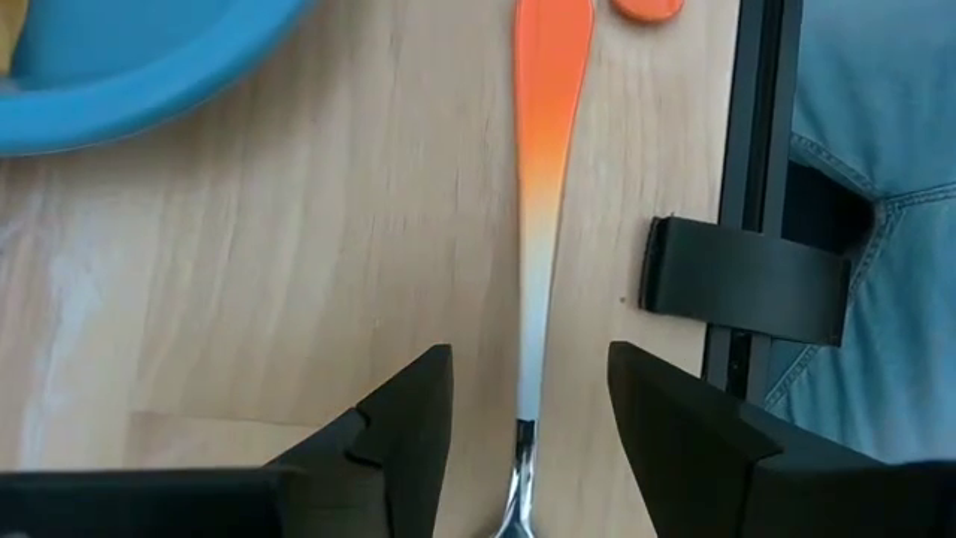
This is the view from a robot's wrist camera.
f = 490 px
- lateral correction for the blue bowl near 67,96: left
- lateral and vertical TCP move to the orange-handled utensil near 553,21: right: 0 in, up: 3 in
